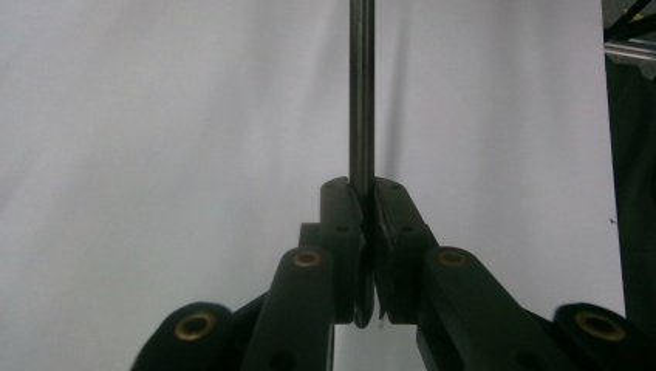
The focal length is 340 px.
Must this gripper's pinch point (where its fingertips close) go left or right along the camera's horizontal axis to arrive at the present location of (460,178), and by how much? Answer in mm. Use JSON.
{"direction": "right", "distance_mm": 57}

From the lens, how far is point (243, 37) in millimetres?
208

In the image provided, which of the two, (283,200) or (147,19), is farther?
(147,19)

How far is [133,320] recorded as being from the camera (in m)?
0.14

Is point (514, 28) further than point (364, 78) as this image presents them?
Yes

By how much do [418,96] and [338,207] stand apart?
124 millimetres

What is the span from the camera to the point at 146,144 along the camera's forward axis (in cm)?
17.6

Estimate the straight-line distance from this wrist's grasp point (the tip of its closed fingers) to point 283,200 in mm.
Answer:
59

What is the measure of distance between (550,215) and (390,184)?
105 mm

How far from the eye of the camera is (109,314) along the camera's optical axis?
14.2cm

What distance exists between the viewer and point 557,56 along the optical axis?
202 mm

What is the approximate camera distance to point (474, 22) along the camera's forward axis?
213mm

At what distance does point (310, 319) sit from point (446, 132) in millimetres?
149

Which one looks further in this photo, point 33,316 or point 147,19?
point 147,19

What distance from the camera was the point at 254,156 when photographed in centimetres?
17.3

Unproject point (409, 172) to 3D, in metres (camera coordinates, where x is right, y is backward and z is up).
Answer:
(0.041, -0.170, 0.007)

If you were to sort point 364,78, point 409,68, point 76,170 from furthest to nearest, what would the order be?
1. point 409,68
2. point 76,170
3. point 364,78

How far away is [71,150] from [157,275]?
0.285 ft

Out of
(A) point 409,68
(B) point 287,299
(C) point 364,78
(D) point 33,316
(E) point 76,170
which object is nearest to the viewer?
(B) point 287,299

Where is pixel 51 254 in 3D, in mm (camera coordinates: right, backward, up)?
(-127, -152, -32)

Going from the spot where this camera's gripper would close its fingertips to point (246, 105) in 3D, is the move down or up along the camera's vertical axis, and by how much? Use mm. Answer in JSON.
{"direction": "up", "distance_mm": 52}

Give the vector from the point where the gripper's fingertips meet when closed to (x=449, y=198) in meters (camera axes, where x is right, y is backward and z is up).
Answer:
(0.050, -0.051, 0.001)

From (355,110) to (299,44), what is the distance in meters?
0.13

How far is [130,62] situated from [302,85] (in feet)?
0.34

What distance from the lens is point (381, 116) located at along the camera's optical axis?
0.18m

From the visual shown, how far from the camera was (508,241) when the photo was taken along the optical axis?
0.16 m

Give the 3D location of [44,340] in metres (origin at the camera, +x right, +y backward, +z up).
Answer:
(-0.117, -0.137, -0.064)
